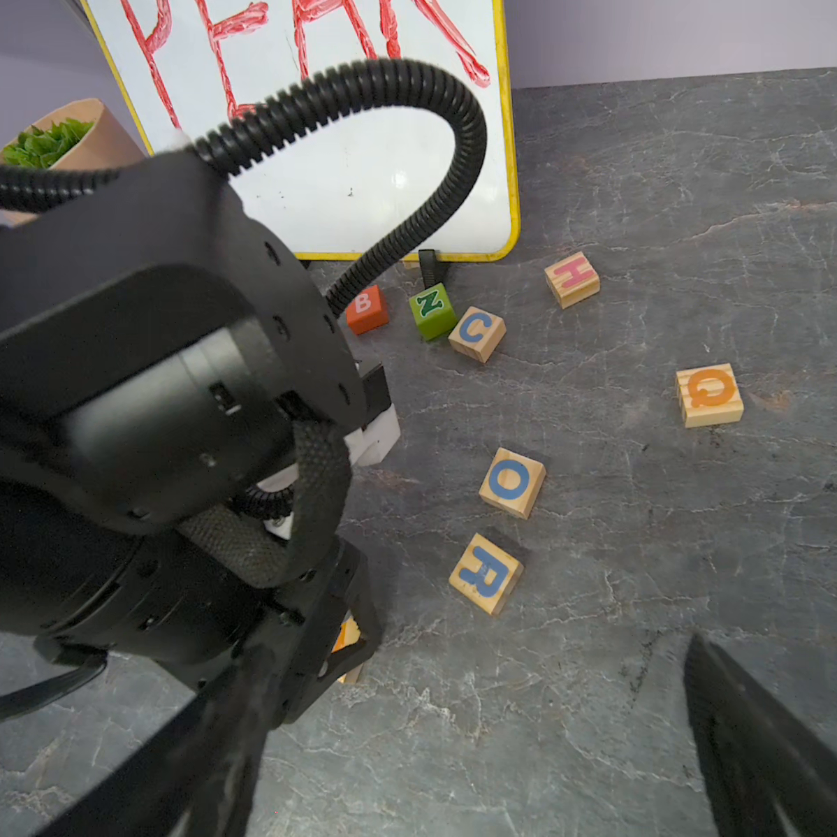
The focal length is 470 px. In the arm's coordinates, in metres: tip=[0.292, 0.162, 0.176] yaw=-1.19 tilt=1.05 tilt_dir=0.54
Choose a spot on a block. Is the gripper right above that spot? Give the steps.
Block: pixel (485, 576)
Where the gripper would land: (568, 707)
Error right in the image ≈ -0.038 m
Error up in the image ≈ 0.056 m
Image right, in the arm's axes = (cos(yaw), sin(yaw)) = (cos(-1.19), sin(-1.19)) = (0.372, -0.928)
Image up, in the arm's axes = (-sin(yaw), cos(yaw)) = (0.928, 0.372)
Move = error right × image right + error up × image up = -0.038 × (0.372, -0.928) + 0.056 × (0.928, 0.372) = (0.038, 0.056) m
Goal = tip + move = (0.292, 0.162) + (0.038, 0.056) = (0.330, 0.218) m
Length of the move = √(0.038² + 0.056²) = 0.068 m
Lined up (within 0.02 m)? 0.068 ≥ 0.02, so no
